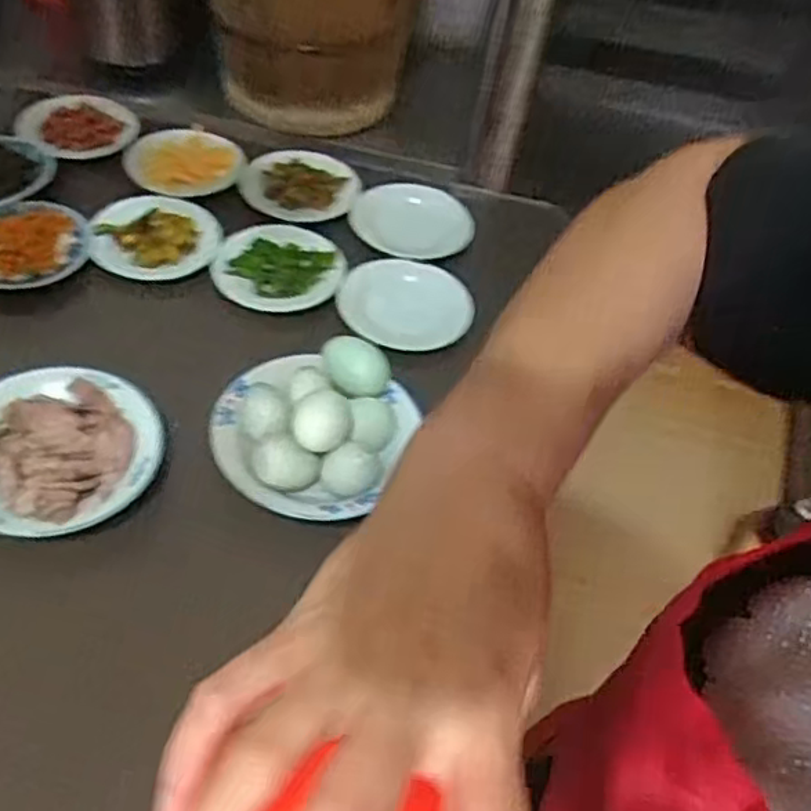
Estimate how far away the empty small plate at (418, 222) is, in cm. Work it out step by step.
Opposite edges: (347, 214), (474, 235)
True span: about 13.8 cm
Span in pixels = sqrt((474 - 347)^2 + (235 - 214)^2) = 129 px
Focal length: about 770 px
Depth = focal length * true span / span in pixels = 770 * 13.8 / 129 = 82.4 cm
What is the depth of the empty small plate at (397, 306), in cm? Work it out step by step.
Opposite edges: (335, 296), (473, 318)
True span: about 13.7 cm
Span in pixels = sqrt((473 - 335)^2 + (318 - 296)^2) = 140 px
Depth = focal length * true span / span in pixels = 770 * 13.7 / 140 = 75.3 cm
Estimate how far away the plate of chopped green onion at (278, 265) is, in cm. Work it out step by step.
Opposite edges: (209, 270), (348, 270)
True span: about 13.8 cm
Span in pixels = 348 - 209 = 139 px
Depth = focal length * true span / span in pixels = 770 * 13.8 / 139 = 76.4 cm
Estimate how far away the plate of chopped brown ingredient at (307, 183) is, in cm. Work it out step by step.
Opposite edges: (241, 173), (355, 198)
True span: about 12.7 cm
Span in pixels = sqrt((355 - 241)^2 + (198 - 173)^2) = 117 px
Depth = focal length * true span / span in pixels = 770 * 12.7 / 117 = 83.6 cm
